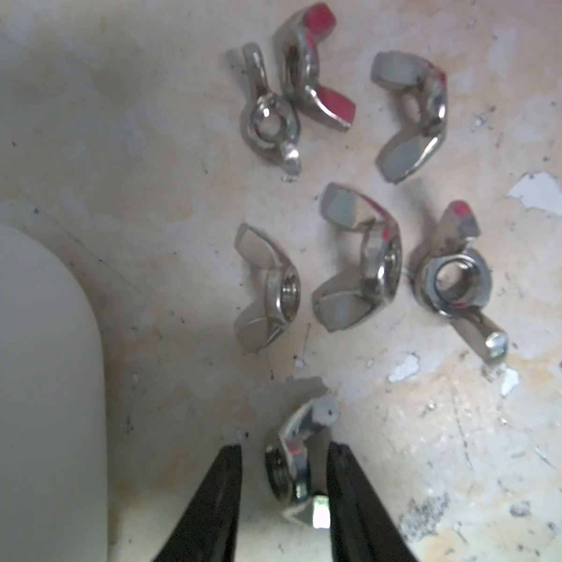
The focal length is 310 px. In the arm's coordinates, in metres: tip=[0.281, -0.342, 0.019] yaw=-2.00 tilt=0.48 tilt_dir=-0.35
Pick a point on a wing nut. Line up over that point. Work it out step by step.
Wing nut: at (299, 467)
Going straight down, the gripper lands at: (293, 459)
Error right in the picture: about 0.002 m
Error up in the picture: about 0.002 m
Picture right, in the arm's axes = (cos(yaw), sin(yaw)) = (cos(-2.00), sin(-2.00)) = (-0.416, -0.909)
Picture up, in the arm's axes = (-sin(yaw), cos(yaw)) = (0.909, -0.416)
Move = error right * picture right + error up * picture up = 0.002 * (-0.416, -0.909) + 0.002 * (0.909, -0.416) = (0.001, -0.003) m
Target = tip + move = (0.281, -0.342) + (0.001, -0.003) = (0.282, -0.345) m
Distance to move = sqrt(0.001^2 + (-0.003)^2) = 0.003 m
Lined up before the move (within 0.02 m)? 0.003 < 0.02, so yes
